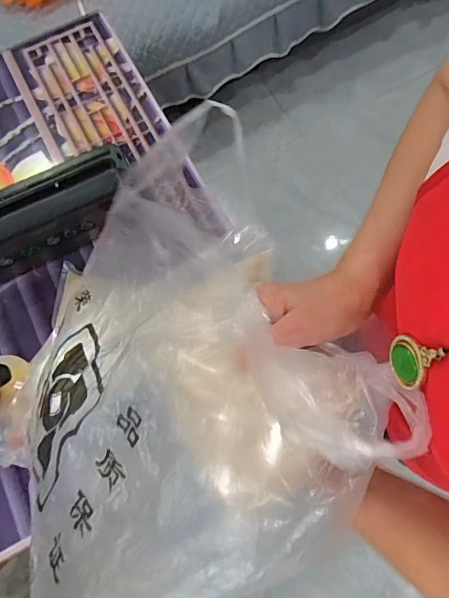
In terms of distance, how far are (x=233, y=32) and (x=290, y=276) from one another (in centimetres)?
73.9

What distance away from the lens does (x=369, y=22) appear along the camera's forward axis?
1457 mm

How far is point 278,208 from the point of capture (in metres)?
1.343

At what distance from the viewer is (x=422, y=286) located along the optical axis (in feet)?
0.822

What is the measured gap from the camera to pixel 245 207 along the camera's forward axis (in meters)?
1.333

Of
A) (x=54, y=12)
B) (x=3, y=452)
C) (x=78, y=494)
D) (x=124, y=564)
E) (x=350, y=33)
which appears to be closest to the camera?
(x=124, y=564)

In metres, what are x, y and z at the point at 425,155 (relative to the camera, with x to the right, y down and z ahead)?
(0.168, -0.120, 0.338)

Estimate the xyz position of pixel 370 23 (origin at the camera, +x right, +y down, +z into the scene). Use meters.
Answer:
(0.530, -0.998, 1.460)

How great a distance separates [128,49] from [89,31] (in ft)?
1.309

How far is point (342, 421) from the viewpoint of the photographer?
11.18 inches

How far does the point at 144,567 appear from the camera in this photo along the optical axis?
28.5 centimetres

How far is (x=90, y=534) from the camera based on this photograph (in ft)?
1.011

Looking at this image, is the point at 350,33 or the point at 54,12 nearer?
the point at 54,12

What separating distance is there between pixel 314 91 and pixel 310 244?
0.606m

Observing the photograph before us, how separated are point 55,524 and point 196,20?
119.3cm

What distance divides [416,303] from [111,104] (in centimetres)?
66.1

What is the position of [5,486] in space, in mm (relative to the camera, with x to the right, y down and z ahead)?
(-286, 246, 607)

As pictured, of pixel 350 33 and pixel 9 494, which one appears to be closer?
pixel 9 494

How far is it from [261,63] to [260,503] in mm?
1425

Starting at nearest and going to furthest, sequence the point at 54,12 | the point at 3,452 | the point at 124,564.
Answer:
the point at 124,564, the point at 3,452, the point at 54,12

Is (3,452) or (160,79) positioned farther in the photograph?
(160,79)

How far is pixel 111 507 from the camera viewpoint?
12.04 inches

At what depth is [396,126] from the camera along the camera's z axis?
1457 mm
